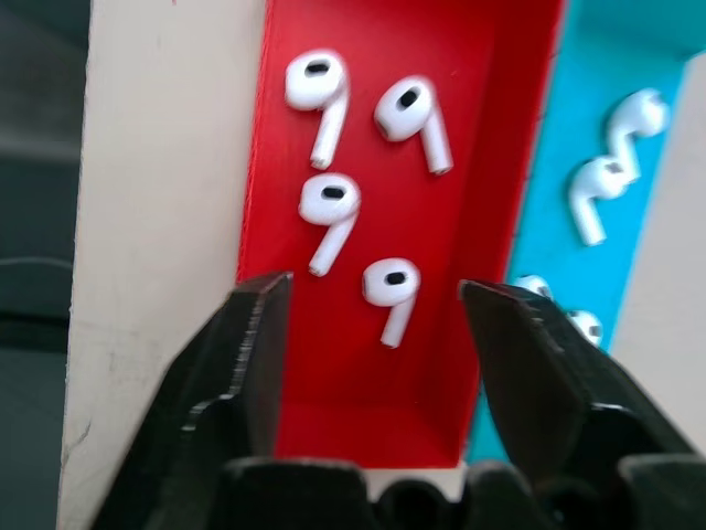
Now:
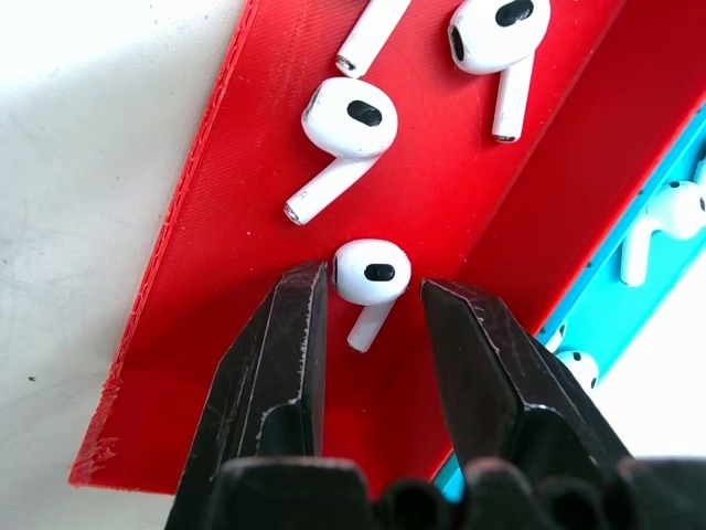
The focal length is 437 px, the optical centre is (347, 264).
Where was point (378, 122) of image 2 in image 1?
[343, 194]
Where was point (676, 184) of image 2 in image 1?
[589, 160]
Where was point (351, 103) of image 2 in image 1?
[323, 190]
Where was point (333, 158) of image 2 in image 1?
[327, 226]
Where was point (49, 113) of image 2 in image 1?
[152, 257]
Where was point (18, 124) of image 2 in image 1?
[137, 269]
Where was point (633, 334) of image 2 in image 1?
[622, 282]
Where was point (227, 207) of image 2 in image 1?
hidden
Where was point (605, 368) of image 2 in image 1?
[609, 319]
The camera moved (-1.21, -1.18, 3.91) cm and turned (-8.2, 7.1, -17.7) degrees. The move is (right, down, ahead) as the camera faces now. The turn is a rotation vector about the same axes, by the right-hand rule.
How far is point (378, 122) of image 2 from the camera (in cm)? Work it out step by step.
Match in image 1: (343, 194)
Lens distortion: small
Without the rotation = (343, 194) rotated by (8.2, -7.1, 17.7) degrees = (321, 122)
Disparity in x = 321 - 378 = -57 px
Pixels from centre = 321 - 347 = -26 px
Depth = (focal length * move right - pixels from centre * move ahead) / disparity = (437 * (-1.21) - (-26) * 3.91) / (-57) = (-528.77 - (-101.66)) / (-57) = -427.11 / (-57) = 7.5 cm
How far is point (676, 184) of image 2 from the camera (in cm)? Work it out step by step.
Match in image 1: (589, 160)
Lens distortion: small
Without the rotation = (589, 160) rotated by (8.2, -7.1, 17.7) degrees = (558, 171)
Disparity in x = 558 - 676 = -118 px
Pixels from centre = 558 - 347 = 211 px
Depth = (focal length * move right - pixels from centre * move ahead) / disparity = (437 * (-1.21) - 211 * 3.91) / (-118) = (-528.77 - 825.01) / (-118) = -1353.78 / (-118) = 11.5 cm
